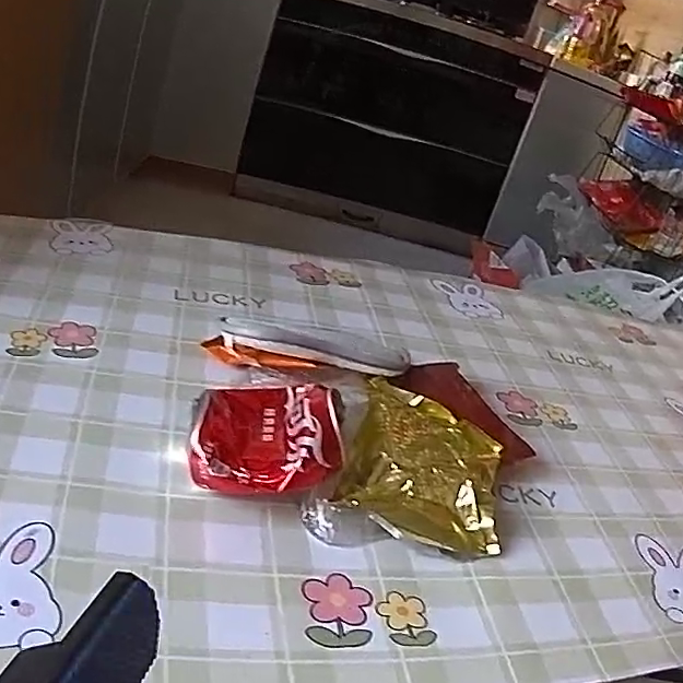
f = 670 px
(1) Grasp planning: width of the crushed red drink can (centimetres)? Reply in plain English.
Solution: roughly 9.3 centimeters
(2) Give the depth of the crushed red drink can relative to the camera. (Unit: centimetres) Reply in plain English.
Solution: About 41.7 centimeters from the camera.
